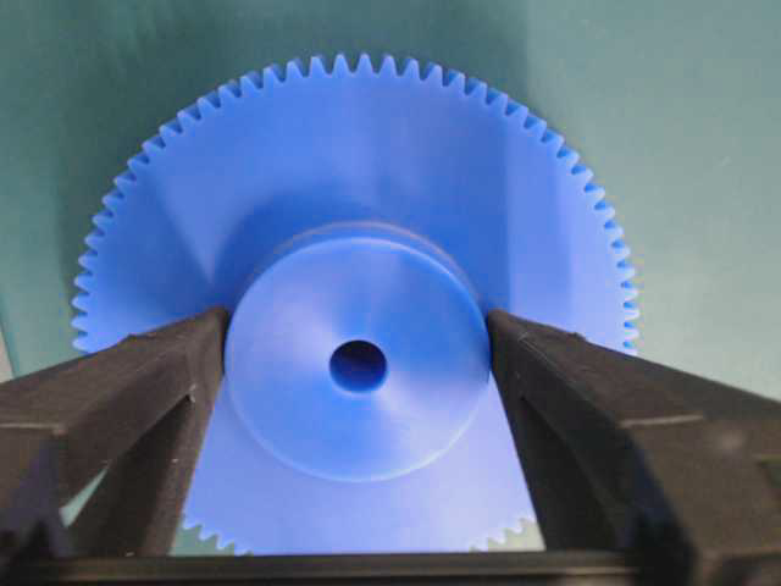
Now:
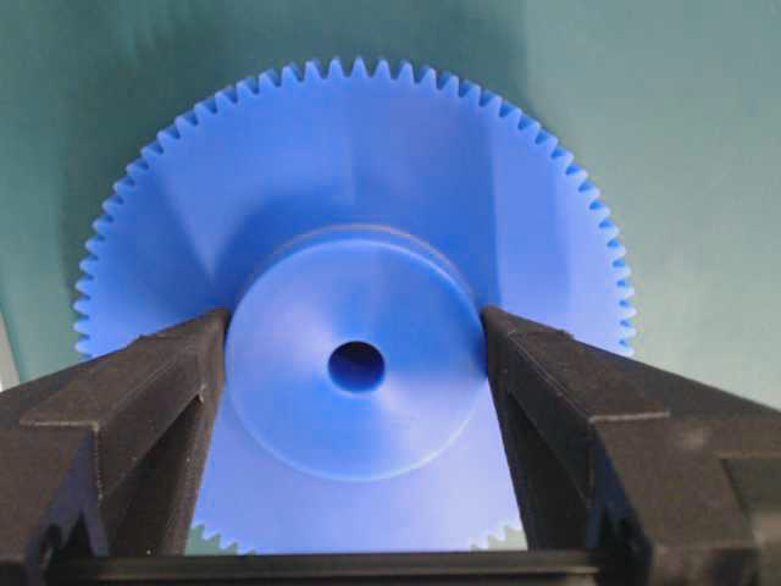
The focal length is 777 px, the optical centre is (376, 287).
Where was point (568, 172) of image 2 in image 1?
[573, 172]
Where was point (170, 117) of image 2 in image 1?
[172, 111]
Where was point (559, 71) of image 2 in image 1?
[563, 68]
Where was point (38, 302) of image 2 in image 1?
[36, 300]
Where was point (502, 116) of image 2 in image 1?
[508, 114]
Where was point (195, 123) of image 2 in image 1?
[198, 118]
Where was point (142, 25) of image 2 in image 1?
[143, 19]
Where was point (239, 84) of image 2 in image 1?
[243, 79]
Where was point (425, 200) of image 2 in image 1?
[429, 198]
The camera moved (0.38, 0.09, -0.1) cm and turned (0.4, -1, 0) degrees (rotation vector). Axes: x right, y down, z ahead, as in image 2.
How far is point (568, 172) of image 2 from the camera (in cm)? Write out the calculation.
In image 1: (573, 172)
Lens distortion: small
Without the rotation = (573, 172) rotated by (-0.4, 1, 0) degrees = (587, 177)
Shift in x = 587 − 568 = 19 px
Pixels from centre = 587 − 376 = 211 px
Depth = (focal length × move right − pixels from centre × move ahead) / shift = (777 × 0.38 − 211 × (-0.1)) / 19 = (295.26 − (-21.1)) / 19 = 316.36 / 19 = 16.7 cm
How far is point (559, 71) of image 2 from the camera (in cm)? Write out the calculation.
In image 1: (563, 68)
Lens distortion: small
Without the rotation = (563, 68) rotated by (-0.4, 1, 0) degrees = (577, 73)
Shift in x = 577 − 559 = 18 px
Pixels from centre = 577 − 376 = 201 px
Depth = (focal length × move right − pixels from centre × move ahead) / shift = (777 × 0.38 − 201 × (-0.1)) / 18 = (295.26 − (-20.1)) / 18 = 315.36 / 18 = 17.5 cm
